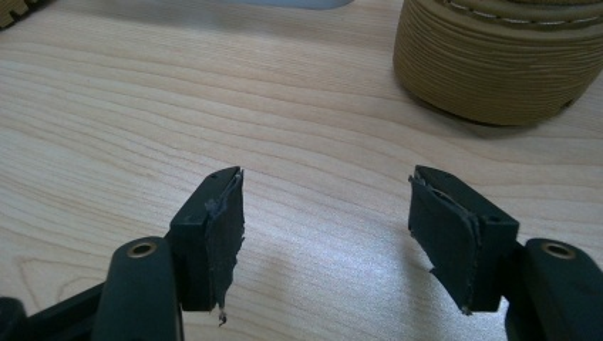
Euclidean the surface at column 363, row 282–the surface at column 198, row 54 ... 6.7 inches
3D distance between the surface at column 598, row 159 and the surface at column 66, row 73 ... 11.9 inches
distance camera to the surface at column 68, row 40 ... 9.3 inches
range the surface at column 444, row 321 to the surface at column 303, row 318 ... 1.8 inches
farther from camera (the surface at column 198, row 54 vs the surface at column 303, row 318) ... the surface at column 198, row 54
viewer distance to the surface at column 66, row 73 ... 8.4 inches
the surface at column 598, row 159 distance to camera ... 4.8 inches
